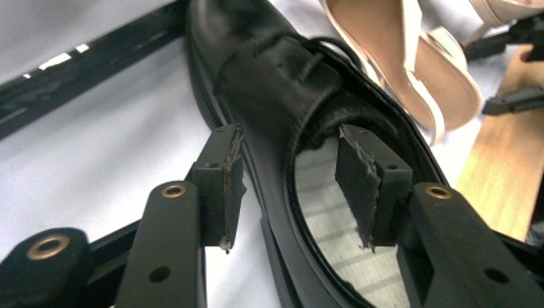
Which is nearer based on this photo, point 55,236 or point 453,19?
point 55,236

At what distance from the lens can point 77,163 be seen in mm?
185

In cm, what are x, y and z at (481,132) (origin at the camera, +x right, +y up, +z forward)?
(20.9, 2.0, 27.2)

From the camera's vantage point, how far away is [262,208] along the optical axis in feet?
0.592

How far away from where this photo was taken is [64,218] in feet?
0.553

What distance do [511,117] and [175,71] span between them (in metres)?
0.339

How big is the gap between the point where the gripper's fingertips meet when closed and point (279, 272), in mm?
86

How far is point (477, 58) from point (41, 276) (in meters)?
0.372

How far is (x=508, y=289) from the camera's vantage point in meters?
0.047

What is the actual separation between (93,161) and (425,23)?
1.174 feet

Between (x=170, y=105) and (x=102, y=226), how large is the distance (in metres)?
0.097

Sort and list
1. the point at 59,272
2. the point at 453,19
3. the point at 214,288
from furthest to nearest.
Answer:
the point at 453,19
the point at 214,288
the point at 59,272

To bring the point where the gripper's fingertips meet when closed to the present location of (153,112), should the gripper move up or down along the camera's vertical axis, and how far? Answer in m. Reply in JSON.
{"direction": "up", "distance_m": 0.038}

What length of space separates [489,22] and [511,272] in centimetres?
30.5

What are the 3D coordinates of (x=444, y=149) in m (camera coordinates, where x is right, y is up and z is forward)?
(0.146, 0.003, 0.231)

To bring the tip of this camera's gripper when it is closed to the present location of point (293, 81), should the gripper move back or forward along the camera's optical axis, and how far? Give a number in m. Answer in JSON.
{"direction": "forward", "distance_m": 0.029}

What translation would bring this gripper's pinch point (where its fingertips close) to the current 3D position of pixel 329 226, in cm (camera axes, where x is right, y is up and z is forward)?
(2.9, -4.3, 7.7)

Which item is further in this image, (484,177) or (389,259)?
(484,177)

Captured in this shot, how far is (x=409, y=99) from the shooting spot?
0.230 m

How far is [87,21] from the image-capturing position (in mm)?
239

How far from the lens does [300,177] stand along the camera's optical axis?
0.665 ft

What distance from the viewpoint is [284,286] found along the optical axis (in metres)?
0.163

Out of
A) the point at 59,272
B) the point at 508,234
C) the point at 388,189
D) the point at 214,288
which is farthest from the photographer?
the point at 508,234

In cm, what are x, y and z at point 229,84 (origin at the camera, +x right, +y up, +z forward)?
(-2.4, 4.1, 16.3)

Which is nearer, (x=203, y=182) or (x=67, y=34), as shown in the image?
(x=203, y=182)

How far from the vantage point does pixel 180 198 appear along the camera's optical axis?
0.239 ft

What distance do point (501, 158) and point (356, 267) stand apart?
195 mm
